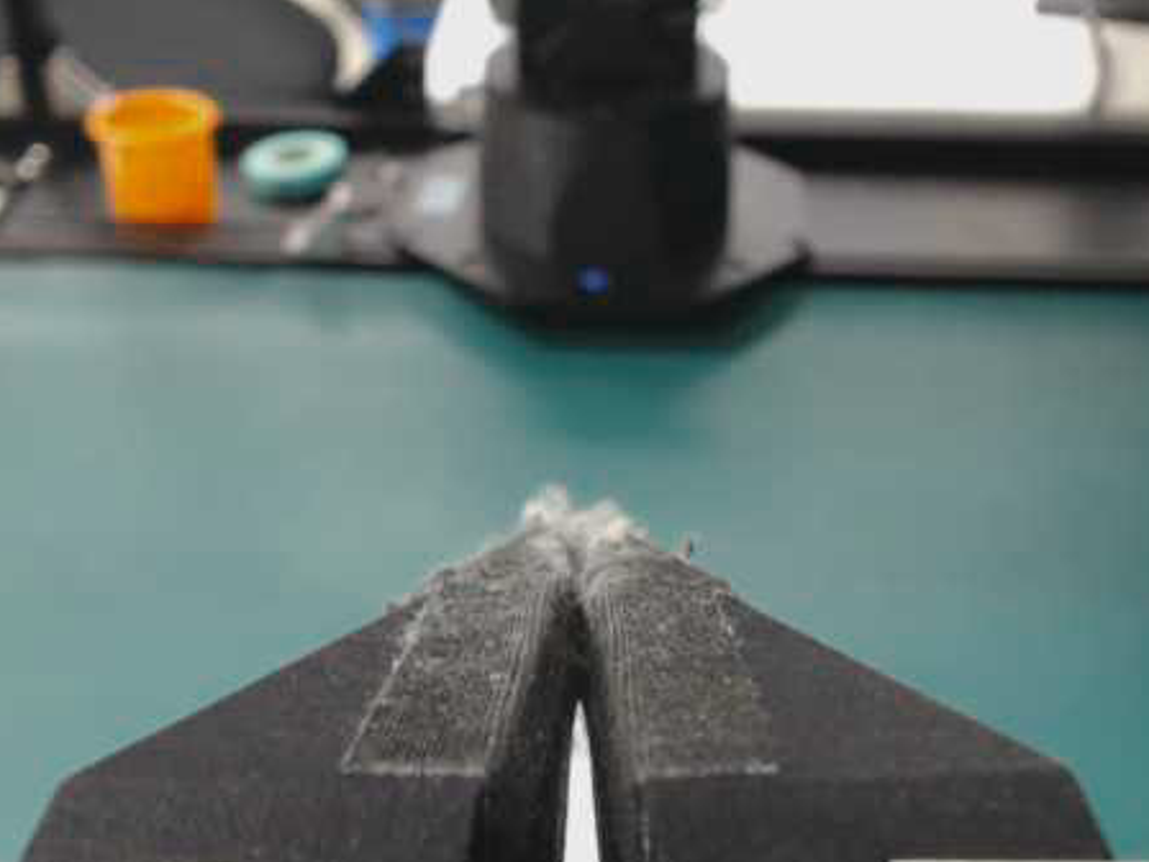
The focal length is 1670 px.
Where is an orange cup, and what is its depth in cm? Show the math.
Position in the image: (155, 134)
Edges: (101, 156), (216, 156)
Apparent size = 216 − 101 = 115 px
True size ≈ 5.7 cm
Distance = focal length × true size ÷ apparent size = 1670 × 5.7 ÷ 115 = 82.8 cm
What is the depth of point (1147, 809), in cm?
53.4
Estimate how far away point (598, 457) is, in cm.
70.3
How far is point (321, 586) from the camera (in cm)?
62.2
